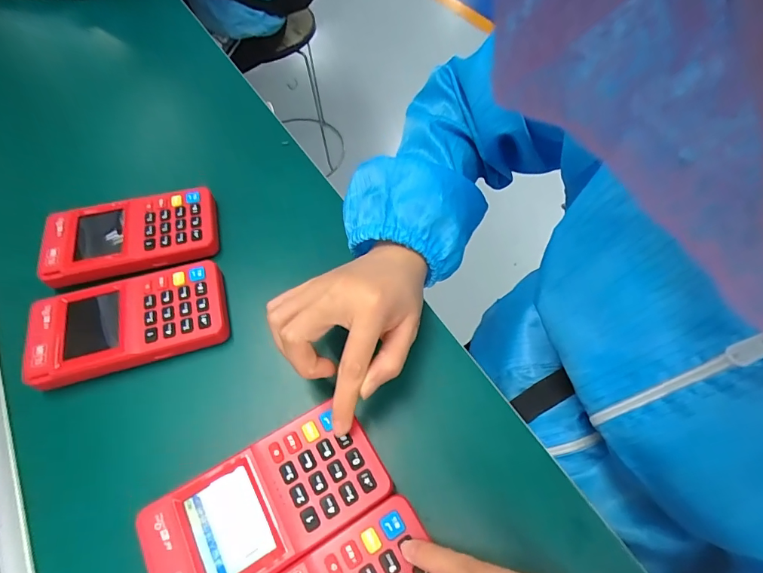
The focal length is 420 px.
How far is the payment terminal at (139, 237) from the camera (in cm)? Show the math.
Edges: (39, 254), (218, 220)
Physical size ≈ 15.5 cm
Size in pixels = √((218 - 39)² + (254 - 220)²) = 182 px
Depth = focal length · physical size / size in pixels = 420 · 15.5 / 182 = 35.8 cm
